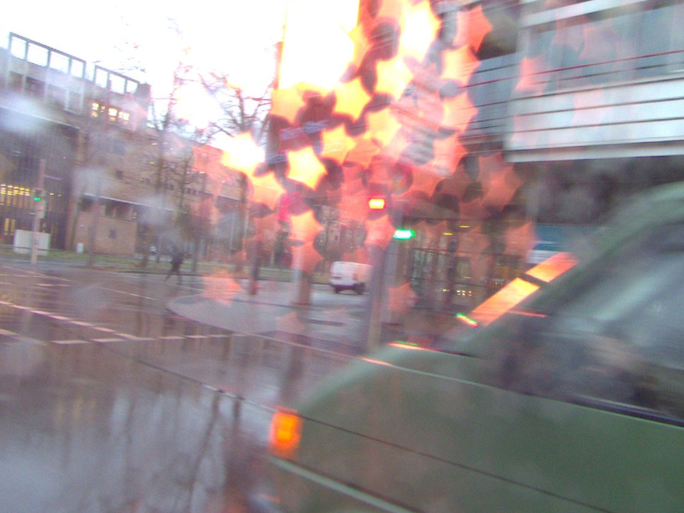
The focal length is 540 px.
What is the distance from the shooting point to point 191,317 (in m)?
14.7

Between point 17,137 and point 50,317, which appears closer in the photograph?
point 50,317

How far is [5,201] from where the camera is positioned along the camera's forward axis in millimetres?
52252

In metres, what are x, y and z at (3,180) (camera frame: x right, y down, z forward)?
(-31.75, -6.74, 52.02)

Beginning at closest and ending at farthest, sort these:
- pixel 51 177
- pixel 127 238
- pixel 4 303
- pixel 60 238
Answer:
pixel 4 303
pixel 51 177
pixel 60 238
pixel 127 238

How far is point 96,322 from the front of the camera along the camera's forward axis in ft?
36.5

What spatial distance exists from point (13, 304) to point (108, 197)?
179ft

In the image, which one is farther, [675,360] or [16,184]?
[16,184]

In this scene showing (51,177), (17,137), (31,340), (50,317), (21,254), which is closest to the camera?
(31,340)

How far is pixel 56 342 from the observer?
27.7ft

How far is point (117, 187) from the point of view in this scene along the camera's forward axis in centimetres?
6358

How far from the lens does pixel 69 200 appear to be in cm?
6008

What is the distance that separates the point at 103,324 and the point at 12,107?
177 feet

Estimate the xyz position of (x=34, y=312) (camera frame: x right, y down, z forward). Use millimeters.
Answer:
(-6413, 1148, 11420)

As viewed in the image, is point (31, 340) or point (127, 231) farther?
point (127, 231)

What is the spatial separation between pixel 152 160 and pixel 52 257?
1564cm

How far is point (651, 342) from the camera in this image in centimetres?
118

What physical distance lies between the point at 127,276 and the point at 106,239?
40.8 metres

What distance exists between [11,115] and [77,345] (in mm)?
57643

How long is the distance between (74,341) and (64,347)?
87 cm

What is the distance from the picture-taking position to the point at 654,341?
50.6 inches

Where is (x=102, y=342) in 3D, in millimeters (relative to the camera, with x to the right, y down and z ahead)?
(-3926, 1375, 8948)

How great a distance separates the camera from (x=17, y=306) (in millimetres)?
12226
